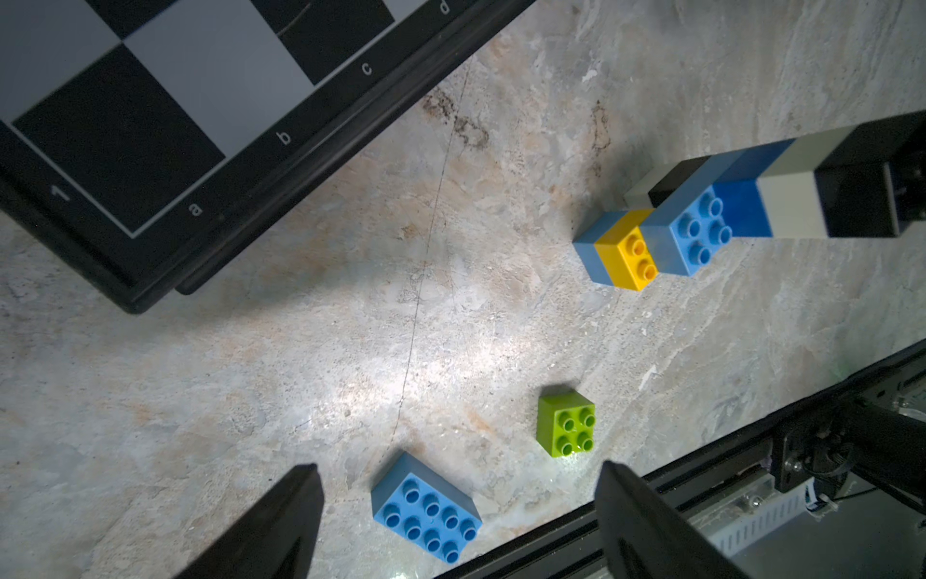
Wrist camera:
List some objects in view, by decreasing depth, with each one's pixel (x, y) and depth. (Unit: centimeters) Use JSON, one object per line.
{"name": "green toy brick", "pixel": [566, 421], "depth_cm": 20.9}
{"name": "blue toy brick", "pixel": [584, 245], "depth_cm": 20.1}
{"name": "blue toy brick", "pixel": [411, 501], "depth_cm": 18.0}
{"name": "yellow toy brick", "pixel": [623, 251], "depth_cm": 17.9}
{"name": "blue toy brick", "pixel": [682, 235], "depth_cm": 16.5}
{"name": "blue toy brick", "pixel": [744, 211], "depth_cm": 16.0}
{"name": "chessboard", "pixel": [132, 128], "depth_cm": 10.6}

